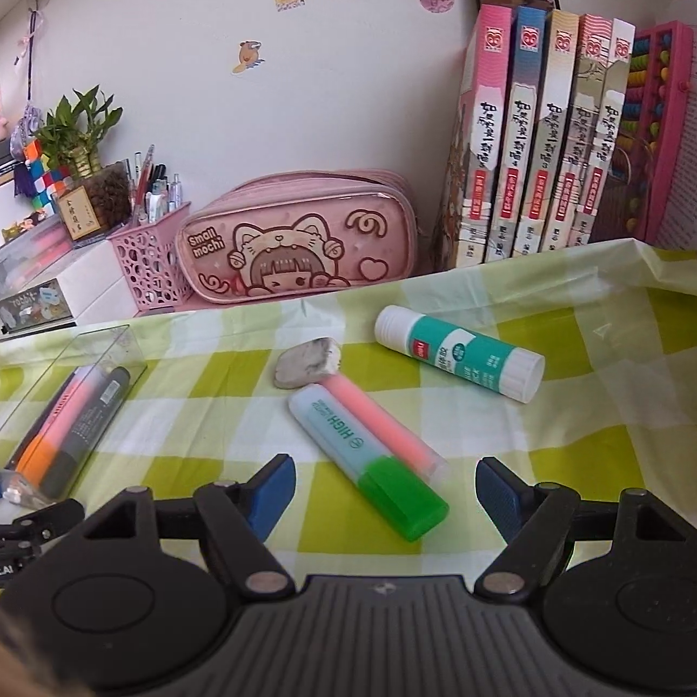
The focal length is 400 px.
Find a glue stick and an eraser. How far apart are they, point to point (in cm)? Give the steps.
Glue stick: at (459, 360), depth ≈ 23.5 cm
Eraser: at (308, 362), depth ≈ 24.4 cm
Gap across the image ≈ 9.1 cm
Depth gap = 24.4 − 23.5 = 0.9 cm
Total distance = √(gap across the image² + depth gap²) = √(9.1² + 0.9²) = 9.1 cm
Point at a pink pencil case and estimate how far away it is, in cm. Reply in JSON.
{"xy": [300, 248], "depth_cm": 33.2}
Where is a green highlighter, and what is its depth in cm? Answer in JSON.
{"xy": [370, 460], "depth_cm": 19.1}
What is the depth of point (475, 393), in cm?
23.7
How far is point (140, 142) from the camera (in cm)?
34.6
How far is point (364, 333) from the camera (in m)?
0.301
